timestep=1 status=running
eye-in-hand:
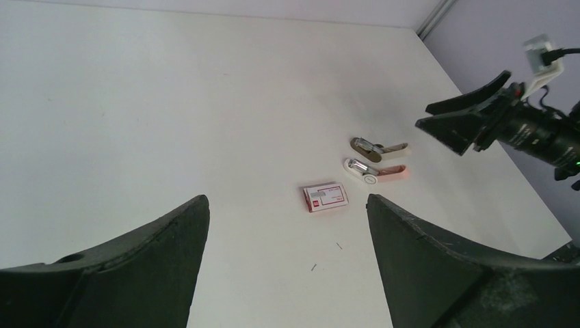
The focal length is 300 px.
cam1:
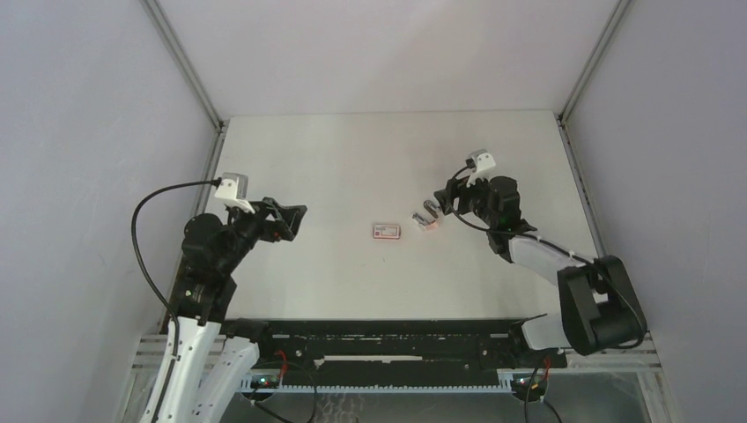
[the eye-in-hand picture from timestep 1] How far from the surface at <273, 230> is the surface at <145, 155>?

Roughly 0.215 m.

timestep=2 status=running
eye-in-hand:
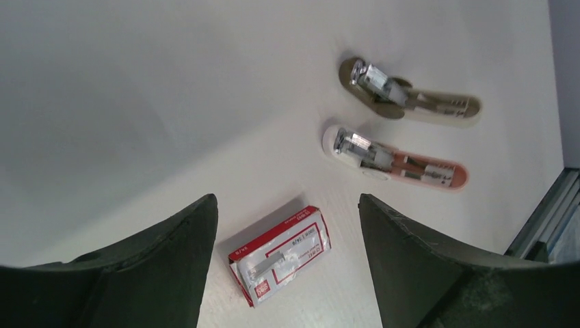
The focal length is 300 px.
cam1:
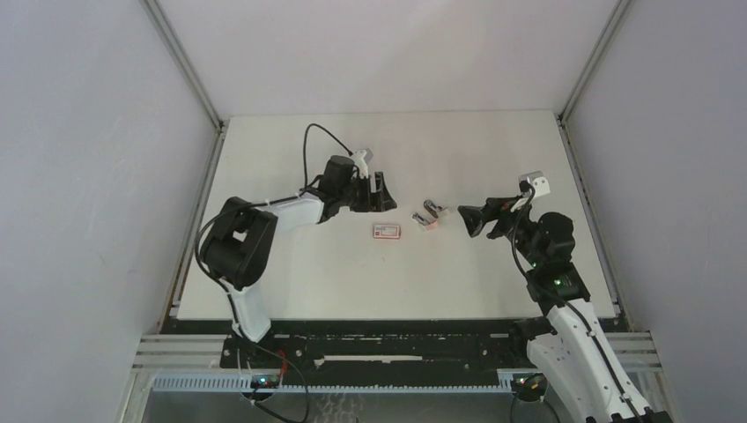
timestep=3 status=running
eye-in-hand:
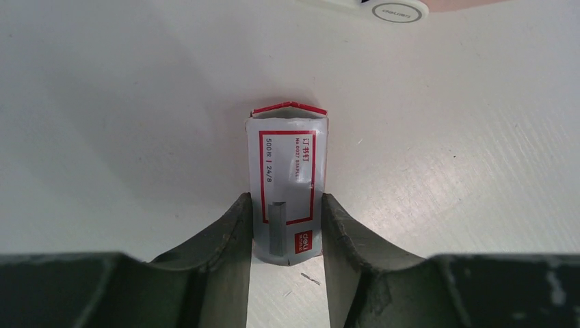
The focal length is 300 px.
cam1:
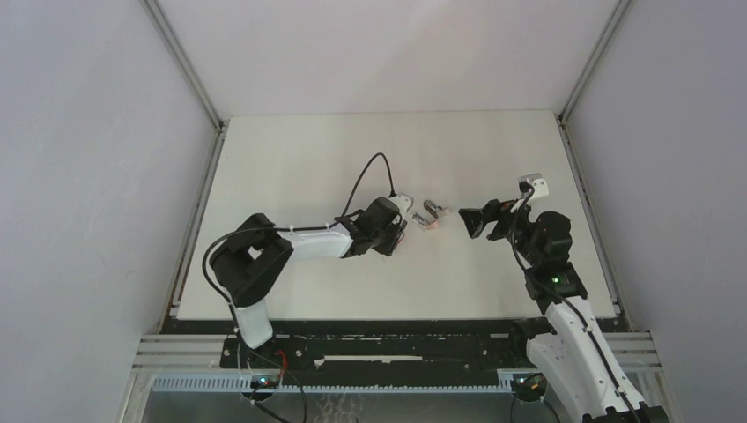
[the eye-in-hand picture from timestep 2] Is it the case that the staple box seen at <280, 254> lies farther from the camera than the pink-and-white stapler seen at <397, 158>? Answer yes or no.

No.

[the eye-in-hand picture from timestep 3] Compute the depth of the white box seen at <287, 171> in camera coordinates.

Roughly 0.129 m.

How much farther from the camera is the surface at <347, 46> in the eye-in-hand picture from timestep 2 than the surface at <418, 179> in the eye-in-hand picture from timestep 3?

0.082 m.

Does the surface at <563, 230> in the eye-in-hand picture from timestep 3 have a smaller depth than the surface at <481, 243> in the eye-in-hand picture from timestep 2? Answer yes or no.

Yes.

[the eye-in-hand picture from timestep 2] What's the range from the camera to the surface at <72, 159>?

Roughly 0.143 m.

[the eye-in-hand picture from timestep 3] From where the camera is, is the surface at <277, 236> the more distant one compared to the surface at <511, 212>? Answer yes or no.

No.

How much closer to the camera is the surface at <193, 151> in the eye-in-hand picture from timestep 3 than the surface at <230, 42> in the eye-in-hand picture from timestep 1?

0.457 m.

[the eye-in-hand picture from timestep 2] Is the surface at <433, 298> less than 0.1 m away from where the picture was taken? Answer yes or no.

Yes.

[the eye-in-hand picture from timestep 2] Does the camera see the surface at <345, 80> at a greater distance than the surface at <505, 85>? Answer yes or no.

No.

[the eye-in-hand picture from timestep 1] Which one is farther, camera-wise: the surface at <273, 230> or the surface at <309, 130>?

The surface at <309, 130>.

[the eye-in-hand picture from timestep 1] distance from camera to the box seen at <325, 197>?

Roughly 0.476 m.

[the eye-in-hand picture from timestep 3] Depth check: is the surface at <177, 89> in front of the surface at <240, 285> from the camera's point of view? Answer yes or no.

No.

